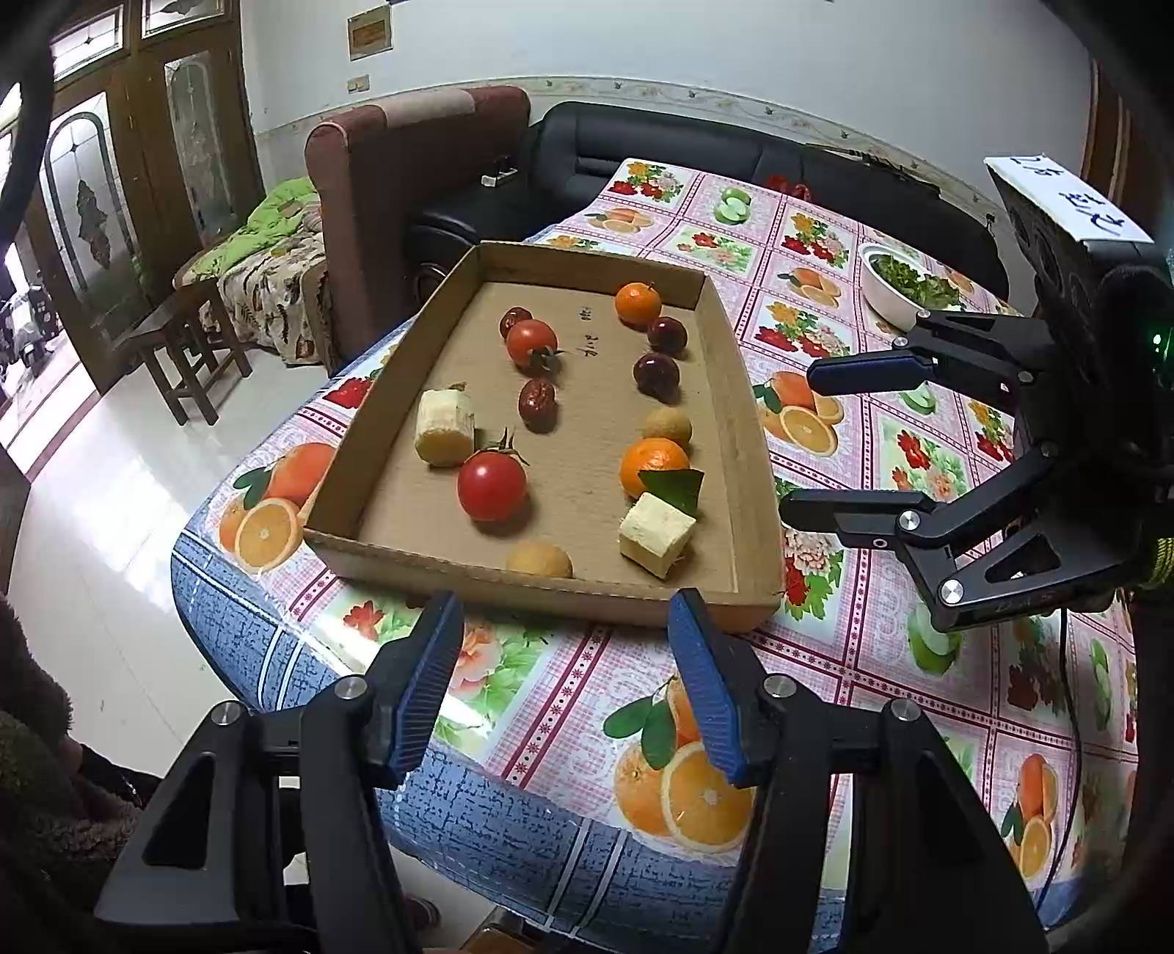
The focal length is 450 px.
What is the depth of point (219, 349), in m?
1.447
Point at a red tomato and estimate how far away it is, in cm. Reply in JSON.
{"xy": [491, 481], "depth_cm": 19.9}
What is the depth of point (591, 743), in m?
0.153
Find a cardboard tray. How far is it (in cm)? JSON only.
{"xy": [389, 521], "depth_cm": 21.4}
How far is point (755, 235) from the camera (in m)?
0.479
